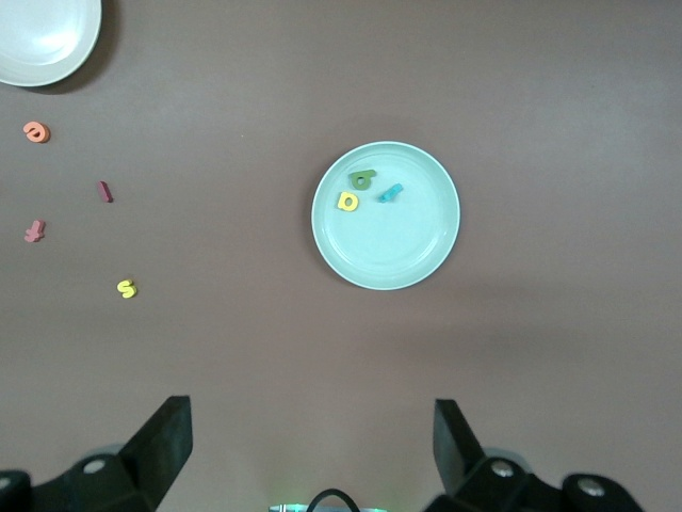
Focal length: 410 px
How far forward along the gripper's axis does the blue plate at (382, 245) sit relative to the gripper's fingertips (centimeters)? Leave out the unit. 41.9
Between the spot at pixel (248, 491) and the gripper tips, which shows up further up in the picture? the gripper tips
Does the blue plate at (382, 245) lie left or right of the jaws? right
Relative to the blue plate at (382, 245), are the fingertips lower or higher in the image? lower
